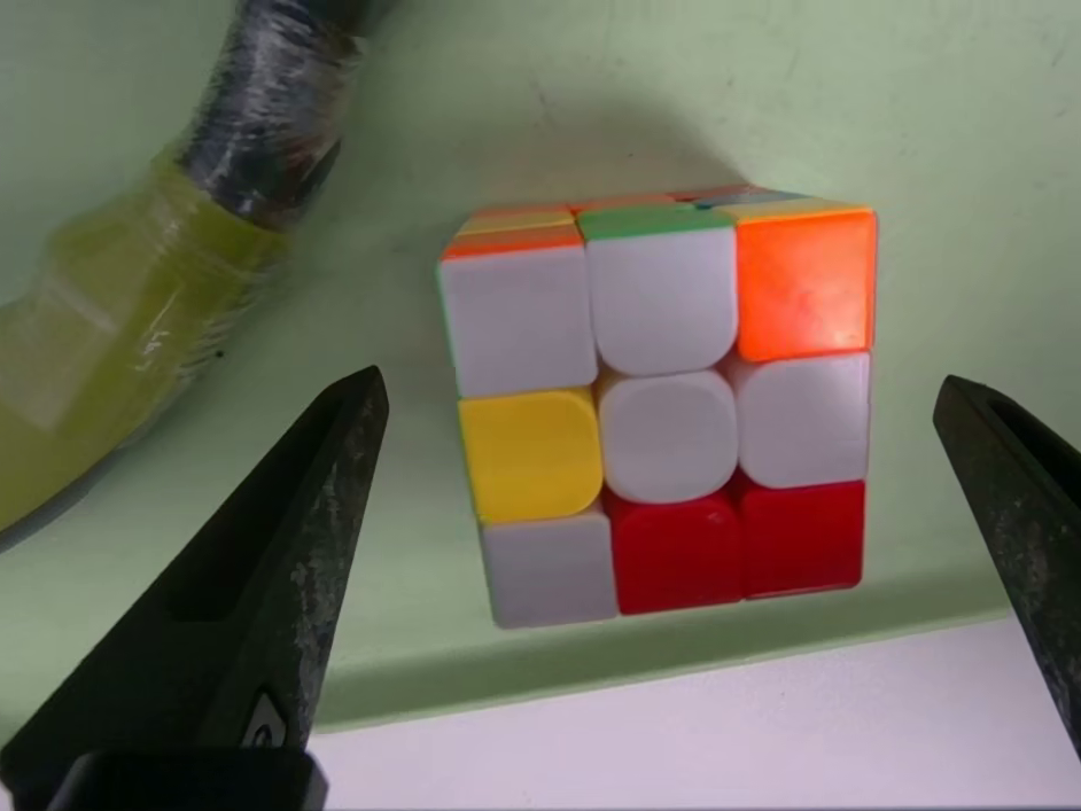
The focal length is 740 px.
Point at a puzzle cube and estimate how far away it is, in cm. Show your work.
Location: (661, 403)
Edges: (602, 444), (737, 432)
Size in pixels = sqrt((737 - 602)^2 + (444 - 432)^2) = 136 px
Real size ≈ 1.8 cm
Distance from the camera = focal length * real size / size in pixels = 740 * 1.8 / 136 = 9.8 cm
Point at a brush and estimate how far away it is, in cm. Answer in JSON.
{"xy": [85, 343], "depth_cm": 11.2}
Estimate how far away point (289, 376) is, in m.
0.147
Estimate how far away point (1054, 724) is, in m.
0.205
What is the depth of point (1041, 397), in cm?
16.5
